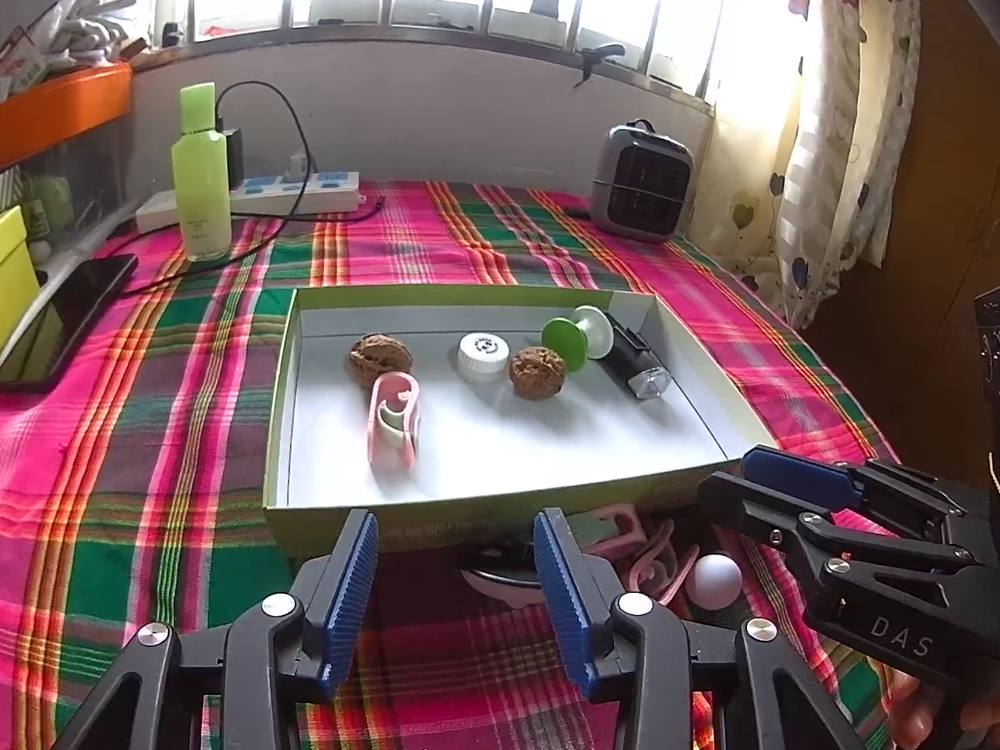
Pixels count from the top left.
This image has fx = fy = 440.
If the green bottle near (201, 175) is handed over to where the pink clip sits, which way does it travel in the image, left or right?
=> Right
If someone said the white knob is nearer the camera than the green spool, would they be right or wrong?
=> Right
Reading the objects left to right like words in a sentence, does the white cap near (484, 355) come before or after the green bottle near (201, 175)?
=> After
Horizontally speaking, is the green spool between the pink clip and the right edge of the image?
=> Yes
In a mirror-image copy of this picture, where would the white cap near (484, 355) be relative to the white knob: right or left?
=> Right
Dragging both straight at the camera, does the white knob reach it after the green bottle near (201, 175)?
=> No
